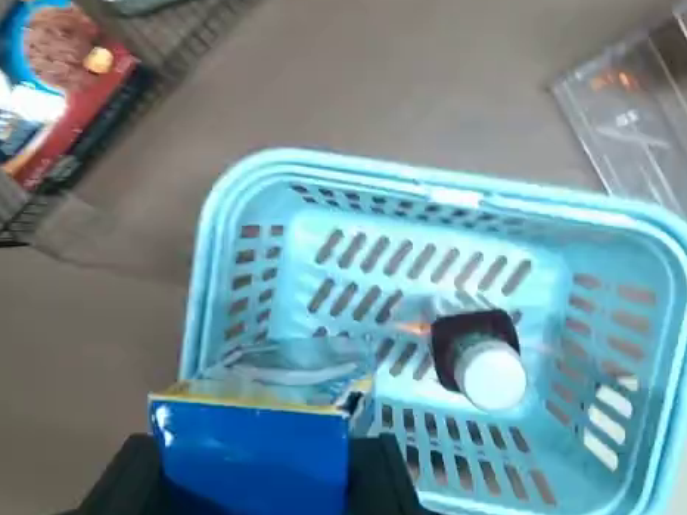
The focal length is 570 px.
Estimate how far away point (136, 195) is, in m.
0.566
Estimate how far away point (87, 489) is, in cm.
60.5
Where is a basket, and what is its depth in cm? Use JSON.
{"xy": [319, 242], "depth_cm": 54.2}
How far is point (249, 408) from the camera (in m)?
0.121
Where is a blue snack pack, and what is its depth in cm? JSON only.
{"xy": [254, 434], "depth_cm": 12.1}
